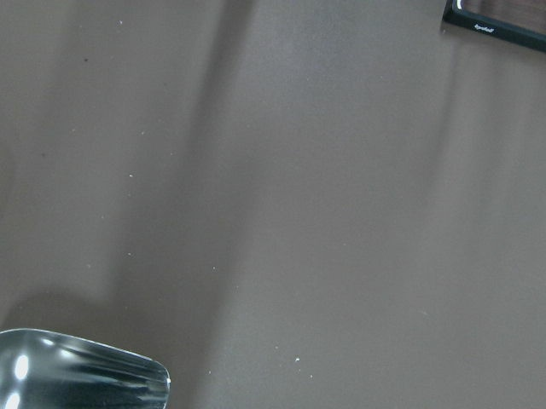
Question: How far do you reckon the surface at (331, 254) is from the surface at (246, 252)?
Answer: 70 mm.

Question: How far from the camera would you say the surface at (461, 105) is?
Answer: 334 mm.

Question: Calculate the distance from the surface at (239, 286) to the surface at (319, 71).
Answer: 193 mm.

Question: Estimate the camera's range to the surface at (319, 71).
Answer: 333 mm.

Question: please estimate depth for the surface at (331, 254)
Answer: 327 mm.

